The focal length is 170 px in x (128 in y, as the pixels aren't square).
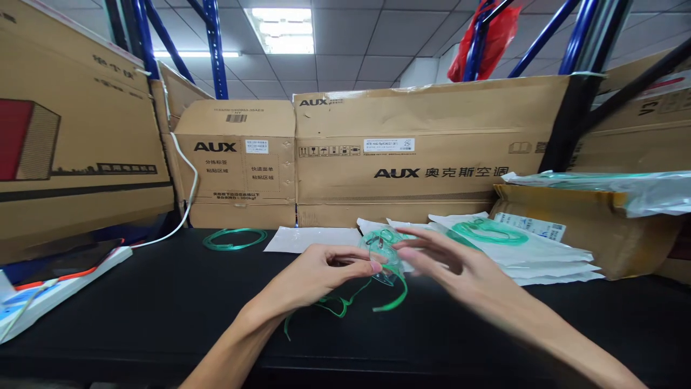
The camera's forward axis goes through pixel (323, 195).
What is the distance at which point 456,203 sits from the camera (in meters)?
0.531

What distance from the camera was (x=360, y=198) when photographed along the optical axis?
0.528 meters

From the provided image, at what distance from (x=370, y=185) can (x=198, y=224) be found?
59.6 centimetres

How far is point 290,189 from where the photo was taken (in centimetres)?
53.4

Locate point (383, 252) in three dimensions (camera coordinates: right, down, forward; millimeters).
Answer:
(80, 101, 227)

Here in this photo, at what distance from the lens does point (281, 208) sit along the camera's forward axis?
0.548 meters

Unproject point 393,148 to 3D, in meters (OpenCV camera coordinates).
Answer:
(0.201, -0.177, 0.485)

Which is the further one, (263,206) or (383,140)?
(263,206)

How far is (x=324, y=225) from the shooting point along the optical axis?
562 millimetres

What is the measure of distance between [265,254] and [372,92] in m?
0.649

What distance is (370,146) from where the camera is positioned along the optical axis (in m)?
0.488

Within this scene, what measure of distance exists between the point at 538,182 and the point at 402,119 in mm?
380

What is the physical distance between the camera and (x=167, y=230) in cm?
53.7

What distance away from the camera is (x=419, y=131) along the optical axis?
47.8 cm

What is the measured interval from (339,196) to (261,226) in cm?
28.7

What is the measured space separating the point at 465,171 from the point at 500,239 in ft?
0.818

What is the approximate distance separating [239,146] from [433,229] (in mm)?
671

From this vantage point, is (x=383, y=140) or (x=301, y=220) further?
(x=301, y=220)

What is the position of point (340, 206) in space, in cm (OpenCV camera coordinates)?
(5.4, 4.8, 53.9)

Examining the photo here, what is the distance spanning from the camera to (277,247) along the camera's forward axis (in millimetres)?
411
